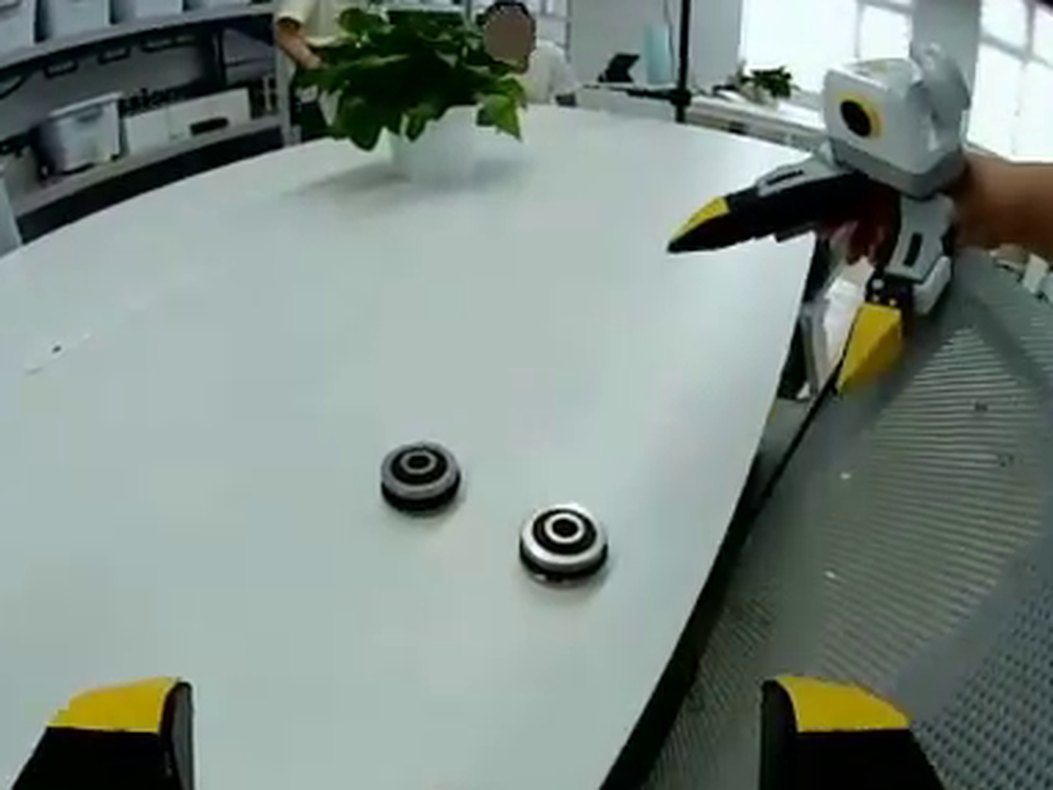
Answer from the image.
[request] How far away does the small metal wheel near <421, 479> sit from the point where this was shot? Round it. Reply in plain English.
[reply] The distance between the lens and the small metal wheel near <421, 479> is 31 cm.
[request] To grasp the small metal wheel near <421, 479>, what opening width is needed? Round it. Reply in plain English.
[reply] A gripper closing on the small metal wheel near <421, 479> needs an opening of about 4 cm.
